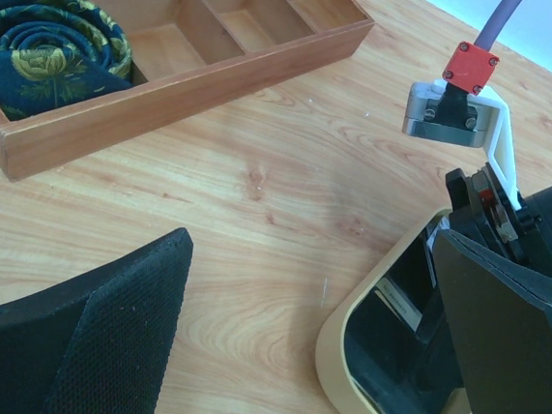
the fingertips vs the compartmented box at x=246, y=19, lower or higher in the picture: Lower.
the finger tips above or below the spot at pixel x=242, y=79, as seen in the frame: Below.
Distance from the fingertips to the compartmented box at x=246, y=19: 13 in.
